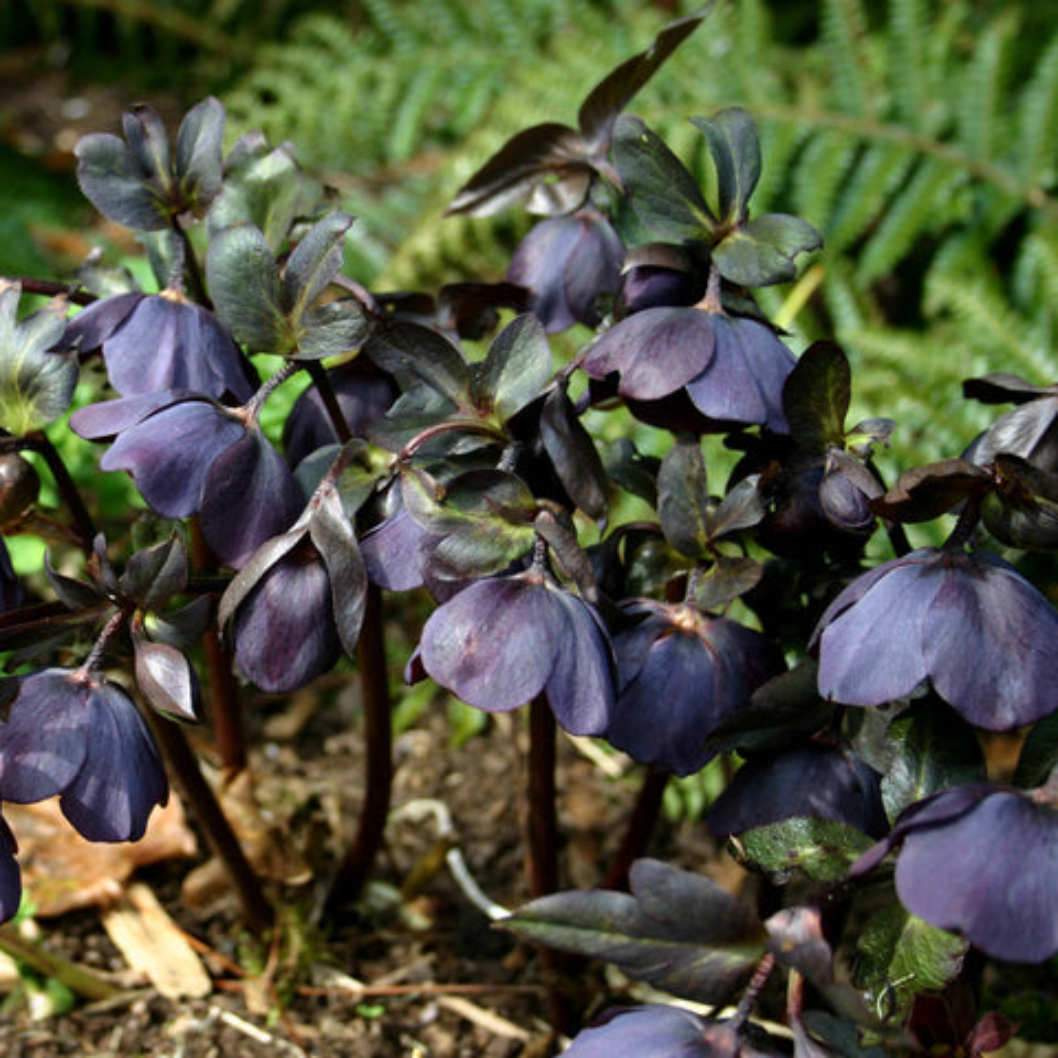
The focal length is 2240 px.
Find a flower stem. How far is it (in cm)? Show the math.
Position in the image: (371, 754)
Endpoints: (351, 900), (380, 589)
Span in the image = √((380 − 351)² + (900 − 589)²) = 312 px
Physical span ≈ 8.1 cm
Depth = focal length × physical span / span in the image = 2240 × 8.1 / 312 = 58.2 cm
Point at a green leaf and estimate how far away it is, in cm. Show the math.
Position in the image: (655, 931)
Endpoints: (505, 920), (763, 948)
Span in the image = √((763 − 505)² + (948 − 920)²) = 260 px
Physical span ≈ 5.3 cm
Depth = focal length × physical span / span in the image = 2240 × 5.3 / 260 = 45.7 cm
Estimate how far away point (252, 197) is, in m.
0.516
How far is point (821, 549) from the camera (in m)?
0.490
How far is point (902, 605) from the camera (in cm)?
45.2
